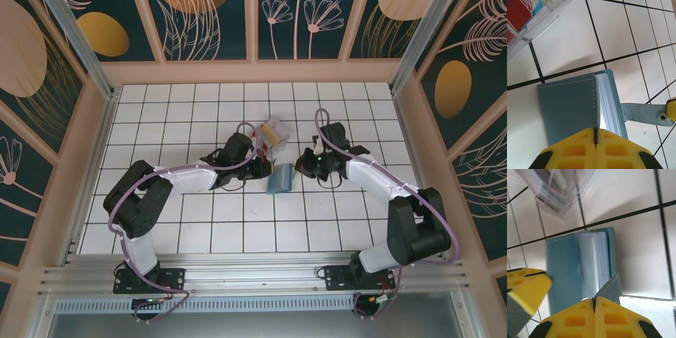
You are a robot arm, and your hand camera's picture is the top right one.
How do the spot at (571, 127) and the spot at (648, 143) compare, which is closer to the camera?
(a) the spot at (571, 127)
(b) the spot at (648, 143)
a
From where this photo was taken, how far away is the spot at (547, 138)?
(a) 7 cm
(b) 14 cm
b
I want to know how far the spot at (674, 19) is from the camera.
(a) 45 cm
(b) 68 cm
a
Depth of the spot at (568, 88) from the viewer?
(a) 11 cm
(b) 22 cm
a
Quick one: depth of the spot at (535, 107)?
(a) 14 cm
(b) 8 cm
a
